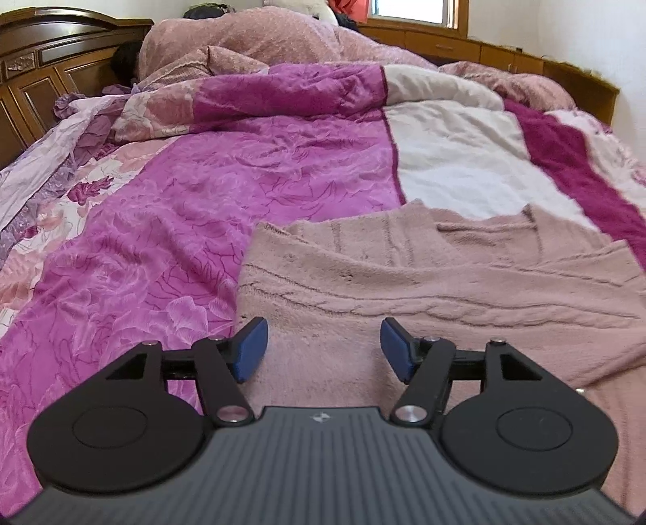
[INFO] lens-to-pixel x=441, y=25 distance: 1963 mm.
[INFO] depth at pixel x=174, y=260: 250 mm.
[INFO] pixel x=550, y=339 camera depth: 159 mm.
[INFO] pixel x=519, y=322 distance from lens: 175 mm.
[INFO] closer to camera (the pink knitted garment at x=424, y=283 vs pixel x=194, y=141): The pink knitted garment at x=424, y=283.
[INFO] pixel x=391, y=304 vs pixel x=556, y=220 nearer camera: Pixel x=391, y=304.
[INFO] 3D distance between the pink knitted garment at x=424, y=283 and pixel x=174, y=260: 212 mm.
